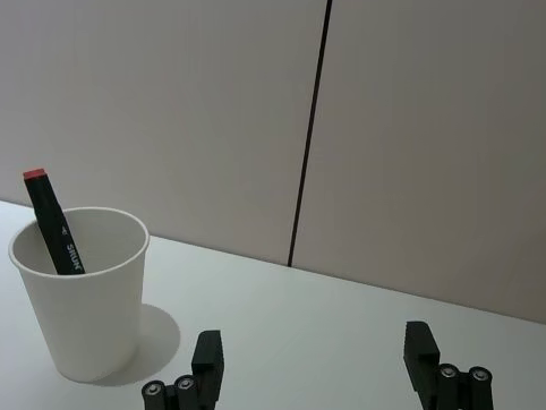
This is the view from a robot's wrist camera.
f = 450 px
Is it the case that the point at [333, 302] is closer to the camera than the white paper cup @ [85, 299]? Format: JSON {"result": false}
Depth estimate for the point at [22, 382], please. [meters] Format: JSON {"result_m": 0.360}
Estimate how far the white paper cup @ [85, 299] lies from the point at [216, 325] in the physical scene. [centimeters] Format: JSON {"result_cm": 15.0}
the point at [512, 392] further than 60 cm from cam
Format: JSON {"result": false}
